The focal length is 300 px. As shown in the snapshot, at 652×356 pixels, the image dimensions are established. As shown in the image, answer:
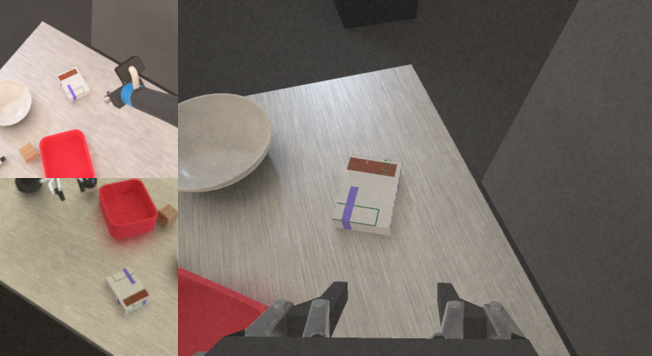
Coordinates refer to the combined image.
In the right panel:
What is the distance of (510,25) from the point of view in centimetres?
179.2

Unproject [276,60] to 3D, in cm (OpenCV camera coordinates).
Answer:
(-68.8, -58.5, 148.1)

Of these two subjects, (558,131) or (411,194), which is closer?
(411,194)

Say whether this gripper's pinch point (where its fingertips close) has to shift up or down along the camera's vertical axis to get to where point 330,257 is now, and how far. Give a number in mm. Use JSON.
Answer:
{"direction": "down", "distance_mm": 45}

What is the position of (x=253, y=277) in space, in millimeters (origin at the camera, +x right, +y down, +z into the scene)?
(-187, 116, 348)

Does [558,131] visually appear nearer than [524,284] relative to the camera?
No

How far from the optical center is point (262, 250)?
1.196ft

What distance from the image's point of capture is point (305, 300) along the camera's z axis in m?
0.340

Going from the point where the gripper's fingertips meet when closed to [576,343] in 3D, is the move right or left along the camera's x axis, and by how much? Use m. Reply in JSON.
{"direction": "right", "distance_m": 0.503}

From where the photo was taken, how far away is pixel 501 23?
1797 millimetres

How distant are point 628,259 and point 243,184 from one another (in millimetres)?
762

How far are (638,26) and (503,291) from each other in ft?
1.640

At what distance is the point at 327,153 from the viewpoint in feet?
1.453

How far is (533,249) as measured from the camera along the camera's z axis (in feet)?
3.248

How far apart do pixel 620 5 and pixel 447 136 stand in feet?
1.282

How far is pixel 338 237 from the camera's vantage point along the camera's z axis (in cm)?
38.0

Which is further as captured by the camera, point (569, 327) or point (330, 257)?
point (569, 327)

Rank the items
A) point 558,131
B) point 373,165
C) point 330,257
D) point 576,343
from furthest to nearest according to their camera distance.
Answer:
point 576,343 > point 558,131 > point 373,165 > point 330,257

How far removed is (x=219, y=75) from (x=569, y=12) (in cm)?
206.4

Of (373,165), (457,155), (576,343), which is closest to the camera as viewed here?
(373,165)

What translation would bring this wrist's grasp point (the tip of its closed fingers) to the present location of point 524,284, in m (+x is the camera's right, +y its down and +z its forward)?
(0.145, 0.079, 0.231)

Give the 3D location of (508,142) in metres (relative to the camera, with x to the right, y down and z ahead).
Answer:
(0.299, -0.113, 0.961)

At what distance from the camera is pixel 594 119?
63.7cm

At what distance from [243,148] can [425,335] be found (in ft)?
1.160

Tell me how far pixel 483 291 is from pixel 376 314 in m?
0.130

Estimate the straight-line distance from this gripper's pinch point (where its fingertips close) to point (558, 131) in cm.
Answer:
72.6

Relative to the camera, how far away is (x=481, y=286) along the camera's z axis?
364mm
